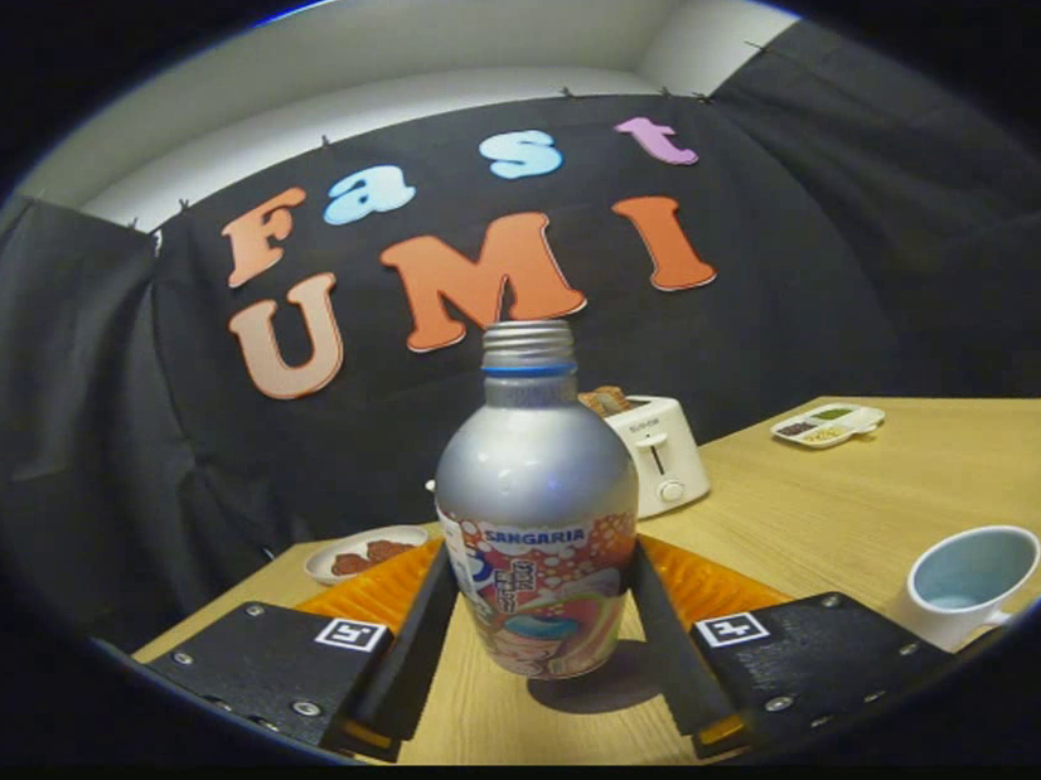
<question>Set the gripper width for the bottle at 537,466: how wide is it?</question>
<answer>about 5.7 cm</answer>
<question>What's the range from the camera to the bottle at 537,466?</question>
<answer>about 10.4 cm</answer>
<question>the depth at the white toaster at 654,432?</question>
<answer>about 45.4 cm</answer>
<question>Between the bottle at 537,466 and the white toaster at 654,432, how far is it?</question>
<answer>about 38.0 cm</answer>
